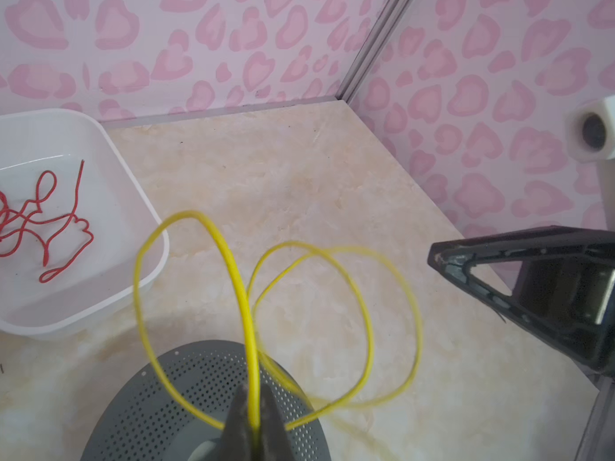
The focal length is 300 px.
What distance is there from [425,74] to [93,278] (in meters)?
0.721

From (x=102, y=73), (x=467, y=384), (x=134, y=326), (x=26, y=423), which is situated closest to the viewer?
(x=26, y=423)

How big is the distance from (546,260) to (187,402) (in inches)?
10.59

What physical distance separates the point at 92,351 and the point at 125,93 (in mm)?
361

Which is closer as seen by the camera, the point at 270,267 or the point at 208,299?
the point at 208,299

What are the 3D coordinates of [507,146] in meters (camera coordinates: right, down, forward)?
(0.365, -0.147, 0.647)

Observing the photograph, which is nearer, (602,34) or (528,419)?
(528,419)

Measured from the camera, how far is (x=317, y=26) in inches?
23.26

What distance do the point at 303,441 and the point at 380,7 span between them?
0.744 m

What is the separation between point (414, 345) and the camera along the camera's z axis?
466 millimetres

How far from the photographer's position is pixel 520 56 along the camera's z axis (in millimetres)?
597

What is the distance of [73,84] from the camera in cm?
36.5

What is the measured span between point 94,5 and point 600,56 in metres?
0.723

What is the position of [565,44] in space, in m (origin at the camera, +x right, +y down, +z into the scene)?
(0.396, -0.275, 0.561)

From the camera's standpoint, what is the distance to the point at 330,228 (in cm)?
51.5

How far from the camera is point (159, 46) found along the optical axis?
41.1 cm

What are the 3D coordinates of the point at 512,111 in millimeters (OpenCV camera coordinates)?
(362, -203, 626)

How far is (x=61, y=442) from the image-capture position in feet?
0.730

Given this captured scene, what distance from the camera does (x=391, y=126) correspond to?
77.5 centimetres

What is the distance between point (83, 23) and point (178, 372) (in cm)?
40.4

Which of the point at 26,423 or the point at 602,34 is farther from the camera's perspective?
the point at 602,34

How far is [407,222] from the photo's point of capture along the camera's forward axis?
620 mm

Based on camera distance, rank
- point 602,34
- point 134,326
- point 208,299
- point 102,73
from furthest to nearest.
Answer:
point 602,34 → point 102,73 → point 208,299 → point 134,326
